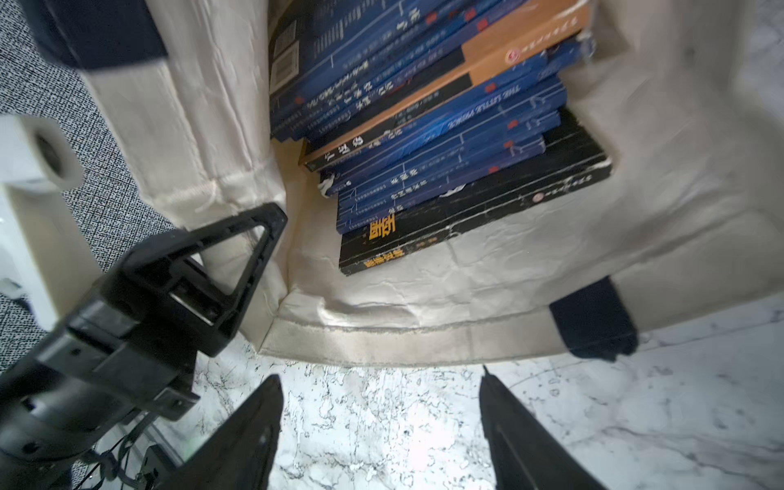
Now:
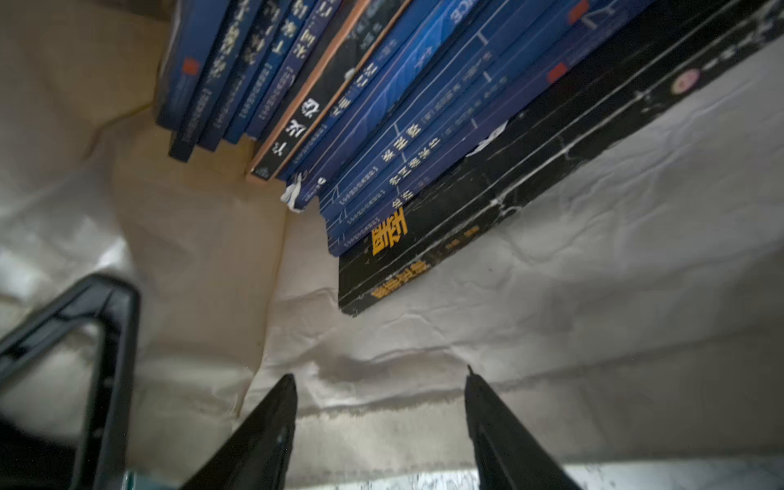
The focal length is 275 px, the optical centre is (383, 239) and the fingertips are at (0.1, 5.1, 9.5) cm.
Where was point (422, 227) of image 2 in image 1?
[404, 230]
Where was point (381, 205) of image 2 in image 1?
[381, 209]
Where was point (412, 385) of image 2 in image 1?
[381, 321]
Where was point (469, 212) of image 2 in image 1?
[433, 229]
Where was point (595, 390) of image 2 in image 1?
[472, 332]
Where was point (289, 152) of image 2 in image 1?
[333, 160]
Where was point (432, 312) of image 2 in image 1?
[399, 283]
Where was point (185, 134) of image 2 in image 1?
[273, 130]
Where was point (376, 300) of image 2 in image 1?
[365, 268]
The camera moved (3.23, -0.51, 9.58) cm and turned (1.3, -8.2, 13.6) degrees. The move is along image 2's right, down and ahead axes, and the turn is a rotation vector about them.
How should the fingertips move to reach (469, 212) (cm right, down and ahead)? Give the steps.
Same point in image 1: (433, 229)
Lens distortion: small
Without the rotation = (433, 229) rotated by (-1.3, 8.2, -13.6) degrees = (471, 218)
Shift in y = 218 - 212 = 6 px, too small to triangulate
Depth by eye ≈ 12.3 cm
Right of the camera = (x - centre x) · depth / focal length = (469 - 383) · 12.3 / 275 = 3.8 cm
Down from the camera = (y - centre y) · depth / focal length = (212 - 239) · 12.3 / 275 = -1.2 cm
Offset = (right, down, depth) - fingertips = (3.8, -1.2, 12.3) - (0.1, 5.1, 9.5) = (3.7, -6.3, 2.8) cm
Between the fingers? no
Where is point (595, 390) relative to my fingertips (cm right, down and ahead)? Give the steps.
Same point in image 1: (472, 332)
Lens distortion: small
Without the rotation = (472, 332) rotated by (-1.3, 8.2, -13.6) degrees = (541, 315)
Shift in y = 315 - 390 = -75 px
Pixels from centre = 315 - 239 = 76 px
Depth = (focal length · move down - pixels from centre · move ahead) / shift = (275 · (-0.51) - 76 · 9.58) / (-75) = (-140.25 - 728.08) / (-75) = -868.33 / (-75) = 11.6 cm
Right of the camera ≈ 9.0 cm
Down from the camera ≈ 6.0 cm
Offset = (right, down, depth) - fingertips = (9.0, 6.0, 11.6) - (0.1, 5.1, 9.5) = (8.9, 0.9, 2.1) cm
Between the fingers? no
